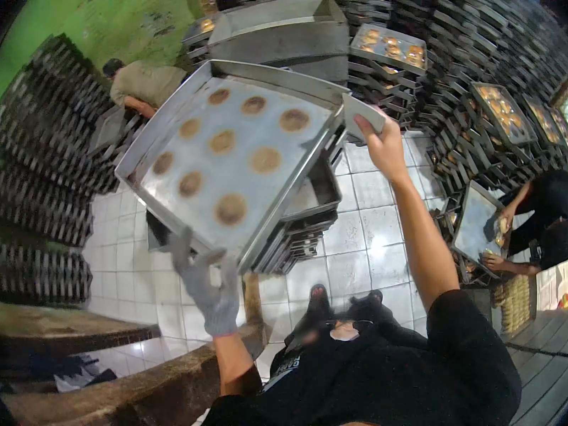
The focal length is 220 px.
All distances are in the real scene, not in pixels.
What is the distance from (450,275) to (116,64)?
2.175 meters

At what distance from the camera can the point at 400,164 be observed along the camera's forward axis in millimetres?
343

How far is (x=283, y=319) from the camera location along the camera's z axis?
1.471m

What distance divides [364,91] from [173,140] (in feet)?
3.966

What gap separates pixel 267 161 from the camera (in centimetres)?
44.9

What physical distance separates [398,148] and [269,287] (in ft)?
4.498

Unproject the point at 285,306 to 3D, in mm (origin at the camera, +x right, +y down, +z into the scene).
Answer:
(7, 665, 1478)

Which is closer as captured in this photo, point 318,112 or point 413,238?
point 413,238

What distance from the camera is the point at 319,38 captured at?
0.759 m

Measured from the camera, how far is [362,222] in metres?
1.524

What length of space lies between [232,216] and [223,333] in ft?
0.719

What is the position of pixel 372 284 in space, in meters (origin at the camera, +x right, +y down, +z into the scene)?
(0.622, 0.505, 1.414)

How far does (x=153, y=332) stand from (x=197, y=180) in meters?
1.700

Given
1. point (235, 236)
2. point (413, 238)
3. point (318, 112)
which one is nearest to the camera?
point (413, 238)

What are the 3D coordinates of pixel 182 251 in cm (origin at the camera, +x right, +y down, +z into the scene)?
(-16.4, 6.1, 32.7)

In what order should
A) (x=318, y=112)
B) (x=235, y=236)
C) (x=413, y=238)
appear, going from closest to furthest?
(x=413, y=238)
(x=235, y=236)
(x=318, y=112)

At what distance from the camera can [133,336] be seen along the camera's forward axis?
1.207 meters

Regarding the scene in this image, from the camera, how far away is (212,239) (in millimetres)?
415

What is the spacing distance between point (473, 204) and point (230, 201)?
50.77 inches

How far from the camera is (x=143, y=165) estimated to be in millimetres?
503

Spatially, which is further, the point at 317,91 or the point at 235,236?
the point at 317,91

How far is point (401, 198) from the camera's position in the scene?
0.355 m

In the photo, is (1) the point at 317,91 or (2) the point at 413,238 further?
(1) the point at 317,91
